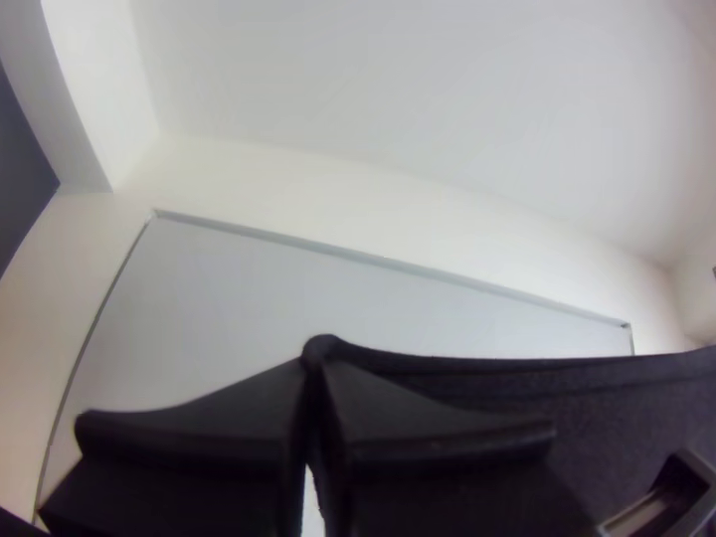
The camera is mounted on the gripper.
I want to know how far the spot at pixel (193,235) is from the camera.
1.011m
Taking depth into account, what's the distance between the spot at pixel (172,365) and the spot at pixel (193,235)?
0.435m
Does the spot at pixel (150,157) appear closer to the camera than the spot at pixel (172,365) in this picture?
No
